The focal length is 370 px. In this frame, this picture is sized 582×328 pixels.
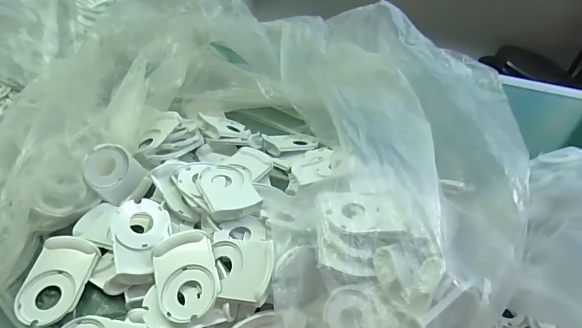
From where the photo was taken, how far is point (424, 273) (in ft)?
1.025

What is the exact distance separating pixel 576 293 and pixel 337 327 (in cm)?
20.5

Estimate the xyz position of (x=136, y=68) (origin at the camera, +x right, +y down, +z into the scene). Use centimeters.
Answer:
(-20.0, -12.3, 48.1)

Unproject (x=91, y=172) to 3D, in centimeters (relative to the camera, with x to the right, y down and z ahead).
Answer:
(-22.5, 0.9, 42.0)

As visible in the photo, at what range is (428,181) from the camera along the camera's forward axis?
0.381 m

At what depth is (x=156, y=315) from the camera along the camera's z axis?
1.104 ft

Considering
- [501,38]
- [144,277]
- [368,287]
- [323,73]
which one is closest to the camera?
[368,287]

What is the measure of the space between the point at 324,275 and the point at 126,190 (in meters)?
0.274

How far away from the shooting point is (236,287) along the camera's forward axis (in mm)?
338

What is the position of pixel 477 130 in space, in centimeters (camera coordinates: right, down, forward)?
(22.6, -4.0, 44.9)

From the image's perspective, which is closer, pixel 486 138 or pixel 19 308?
pixel 19 308

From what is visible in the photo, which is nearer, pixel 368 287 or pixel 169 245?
pixel 368 287

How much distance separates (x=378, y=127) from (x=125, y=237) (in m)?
0.299

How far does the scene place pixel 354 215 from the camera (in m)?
0.371

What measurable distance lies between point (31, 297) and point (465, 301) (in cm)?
40.8

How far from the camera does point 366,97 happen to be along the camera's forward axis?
0.478 metres

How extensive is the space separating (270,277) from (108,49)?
461 millimetres

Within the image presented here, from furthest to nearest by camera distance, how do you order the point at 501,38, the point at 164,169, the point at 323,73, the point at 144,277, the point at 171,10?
the point at 501,38 > the point at 323,73 > the point at 171,10 > the point at 164,169 > the point at 144,277

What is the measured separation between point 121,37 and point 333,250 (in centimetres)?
48.1

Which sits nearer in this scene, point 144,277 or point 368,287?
point 368,287

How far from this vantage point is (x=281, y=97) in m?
0.571

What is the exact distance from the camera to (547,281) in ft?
1.132

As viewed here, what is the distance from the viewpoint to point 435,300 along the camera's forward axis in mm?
308
